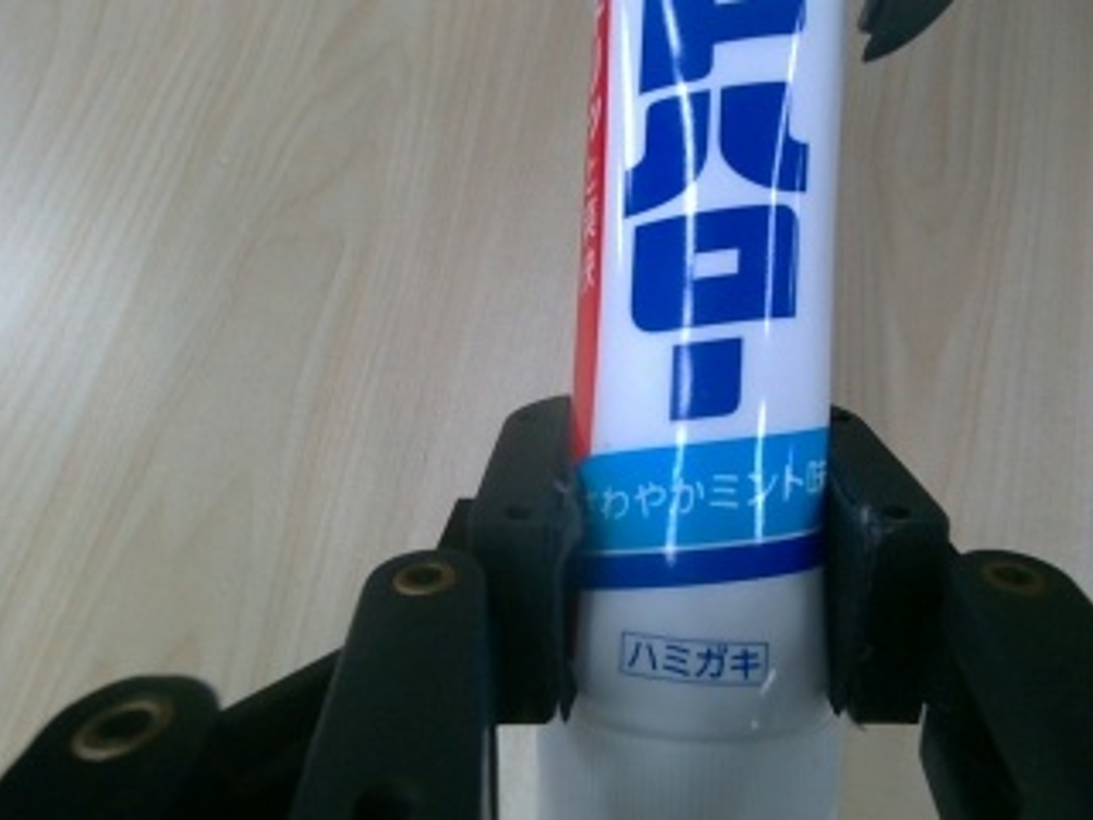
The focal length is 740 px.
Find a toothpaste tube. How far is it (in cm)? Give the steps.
Location: (701, 736)
Endpoints: (577, 407), (829, 408)
Size in pixels = sqrt((829 - 577)^2 + (408 - 407)^2) = 252 px
Real size ≈ 2.4 cm
Depth = focal length * real size / size in pixels = 740 * 2.4 / 252 = 7.0 cm
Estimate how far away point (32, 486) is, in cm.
20.0
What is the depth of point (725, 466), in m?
0.066
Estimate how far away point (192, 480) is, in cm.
19.6
